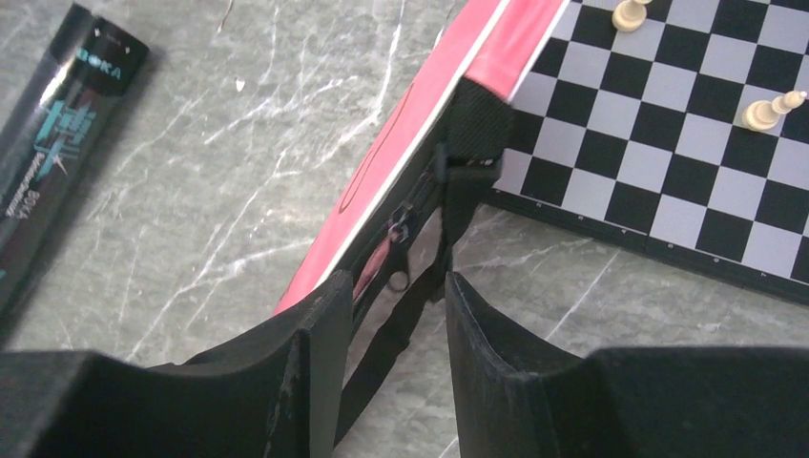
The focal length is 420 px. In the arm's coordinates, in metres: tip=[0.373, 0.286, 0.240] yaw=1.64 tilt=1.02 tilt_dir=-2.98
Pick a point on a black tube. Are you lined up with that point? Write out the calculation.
Black tube: pixel (93, 57)
Where the gripper would land if it went straight down: (398, 279)
Error right in the image ≈ -0.319 m
Error up in the image ≈ 0.208 m
Image right, in the arm's axes = (cos(yaw), sin(yaw)) = (cos(1.64), sin(1.64)) = (-0.069, 0.998)
Image up, in the arm's axes = (-sin(yaw), cos(yaw)) = (-0.998, -0.069)
Move = error right × image right + error up × image up = -0.319 × (-0.069, 0.998) + 0.208 × (-0.998, -0.069) = (-0.186, -0.333) m
Goal = tip + move = (0.373, 0.286) + (-0.186, -0.333) = (0.187, -0.047) m
Distance to move = √((-0.186)² + (-0.333)²) = 0.381 m
Lined up (within 0.02 m)? 0.381 ≥ 0.02, so no
